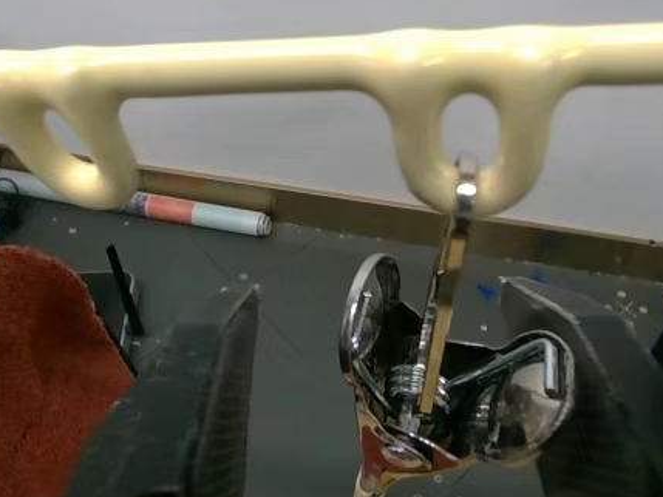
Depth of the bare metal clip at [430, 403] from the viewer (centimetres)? approximately 8.8 cm
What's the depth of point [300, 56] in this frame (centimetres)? approximately 7.7 cm
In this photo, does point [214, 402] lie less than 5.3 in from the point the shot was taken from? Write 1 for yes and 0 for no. 1
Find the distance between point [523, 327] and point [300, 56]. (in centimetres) approximately 4.9 cm
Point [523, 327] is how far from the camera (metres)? approximately 0.088 m
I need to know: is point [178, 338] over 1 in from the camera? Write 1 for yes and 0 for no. 1
